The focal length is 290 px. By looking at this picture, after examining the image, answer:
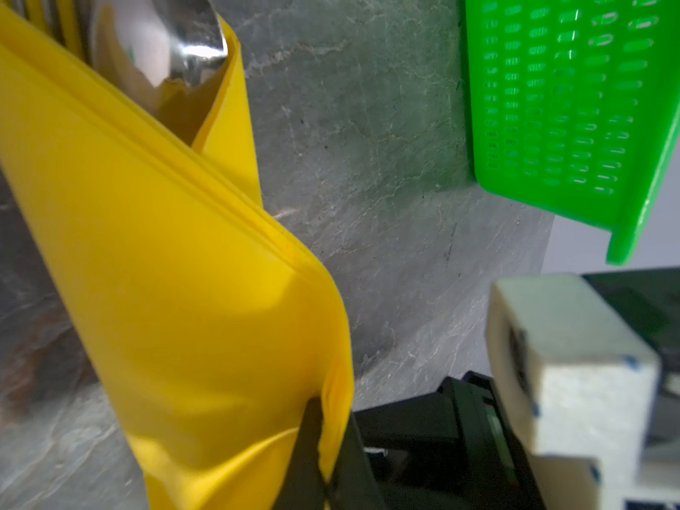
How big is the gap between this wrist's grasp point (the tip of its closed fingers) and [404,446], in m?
0.047

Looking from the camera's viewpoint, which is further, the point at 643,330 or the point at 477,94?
the point at 477,94

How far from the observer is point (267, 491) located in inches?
3.83

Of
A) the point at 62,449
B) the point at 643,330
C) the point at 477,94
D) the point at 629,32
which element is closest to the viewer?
the point at 643,330

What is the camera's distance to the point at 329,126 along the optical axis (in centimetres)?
12.5

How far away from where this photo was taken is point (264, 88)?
0.331ft

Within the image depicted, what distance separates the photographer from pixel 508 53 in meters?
0.158

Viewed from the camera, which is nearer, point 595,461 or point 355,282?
point 595,461

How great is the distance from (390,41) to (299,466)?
16.2 cm

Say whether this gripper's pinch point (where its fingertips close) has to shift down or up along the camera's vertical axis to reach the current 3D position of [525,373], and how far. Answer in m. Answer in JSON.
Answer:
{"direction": "up", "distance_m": 0.024}

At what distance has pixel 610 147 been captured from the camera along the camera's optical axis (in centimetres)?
14.6

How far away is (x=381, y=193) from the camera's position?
0.529 ft

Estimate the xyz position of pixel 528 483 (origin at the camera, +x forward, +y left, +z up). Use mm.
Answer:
(107, -66, -76)

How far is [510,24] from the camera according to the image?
0.150m

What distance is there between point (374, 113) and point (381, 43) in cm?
2.8

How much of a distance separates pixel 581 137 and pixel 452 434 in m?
0.150

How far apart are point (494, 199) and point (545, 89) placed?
0.132 metres

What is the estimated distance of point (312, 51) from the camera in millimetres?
111

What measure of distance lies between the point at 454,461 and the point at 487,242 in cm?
21.9

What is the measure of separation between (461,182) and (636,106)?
3.95 inches

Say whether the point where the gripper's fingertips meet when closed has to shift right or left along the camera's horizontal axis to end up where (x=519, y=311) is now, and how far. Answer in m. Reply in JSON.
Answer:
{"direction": "right", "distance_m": 0.050}

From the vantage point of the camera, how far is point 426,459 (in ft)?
0.400

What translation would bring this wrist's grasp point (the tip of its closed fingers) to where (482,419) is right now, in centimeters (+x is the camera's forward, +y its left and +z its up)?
(3.0, -6.6, -1.4)

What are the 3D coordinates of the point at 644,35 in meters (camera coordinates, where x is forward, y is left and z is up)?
(0.118, -0.117, 0.079)

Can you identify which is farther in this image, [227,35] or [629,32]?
[629,32]

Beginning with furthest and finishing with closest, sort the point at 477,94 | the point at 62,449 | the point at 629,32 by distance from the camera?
the point at 477,94 > the point at 629,32 > the point at 62,449

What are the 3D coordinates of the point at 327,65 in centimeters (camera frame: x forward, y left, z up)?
(11.7, 0.5, 7.3)
